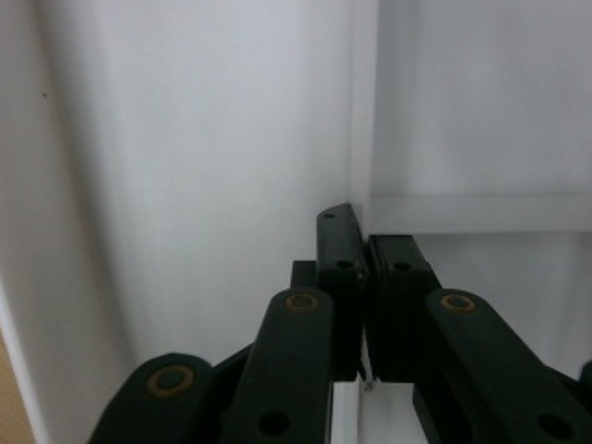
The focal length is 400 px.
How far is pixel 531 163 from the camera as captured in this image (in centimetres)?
10.5

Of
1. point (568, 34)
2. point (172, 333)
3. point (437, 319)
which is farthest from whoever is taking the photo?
point (172, 333)

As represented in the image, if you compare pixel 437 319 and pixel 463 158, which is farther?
pixel 463 158

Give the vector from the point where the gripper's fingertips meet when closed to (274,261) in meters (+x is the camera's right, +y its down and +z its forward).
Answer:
(-0.020, 0.005, 0.005)

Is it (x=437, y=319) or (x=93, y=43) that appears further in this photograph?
(x=93, y=43)

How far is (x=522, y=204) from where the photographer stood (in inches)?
4.18

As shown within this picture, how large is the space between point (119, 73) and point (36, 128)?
24 millimetres

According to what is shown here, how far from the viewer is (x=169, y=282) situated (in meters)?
0.122

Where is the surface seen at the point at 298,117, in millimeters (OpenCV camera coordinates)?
(1, -27, 104)

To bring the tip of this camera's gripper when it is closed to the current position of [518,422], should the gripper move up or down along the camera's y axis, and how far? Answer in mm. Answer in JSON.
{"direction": "down", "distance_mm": 17}

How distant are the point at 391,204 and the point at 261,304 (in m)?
0.048

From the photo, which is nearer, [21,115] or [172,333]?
[21,115]

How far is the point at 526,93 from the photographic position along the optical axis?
0.099m

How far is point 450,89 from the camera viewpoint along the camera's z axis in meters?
0.100

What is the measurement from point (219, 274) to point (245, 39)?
6.5cm

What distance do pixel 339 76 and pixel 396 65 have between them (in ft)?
0.047

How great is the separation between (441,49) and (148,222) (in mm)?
90

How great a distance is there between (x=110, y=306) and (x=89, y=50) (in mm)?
72

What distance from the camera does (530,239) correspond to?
0.112 metres

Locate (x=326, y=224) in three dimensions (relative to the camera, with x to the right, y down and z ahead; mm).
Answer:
(7, 1, 87)

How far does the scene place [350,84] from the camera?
10.0 cm

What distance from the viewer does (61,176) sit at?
0.357 ft

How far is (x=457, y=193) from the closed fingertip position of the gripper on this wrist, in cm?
3.2

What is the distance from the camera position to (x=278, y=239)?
11.6 cm

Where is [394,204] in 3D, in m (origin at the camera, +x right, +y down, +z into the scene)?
(0.024, -0.004, 0.094)

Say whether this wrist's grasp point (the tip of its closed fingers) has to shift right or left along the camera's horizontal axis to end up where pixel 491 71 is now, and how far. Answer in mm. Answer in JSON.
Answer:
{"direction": "right", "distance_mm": 34}

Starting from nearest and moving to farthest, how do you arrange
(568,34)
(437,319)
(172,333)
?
(437,319) → (568,34) → (172,333)
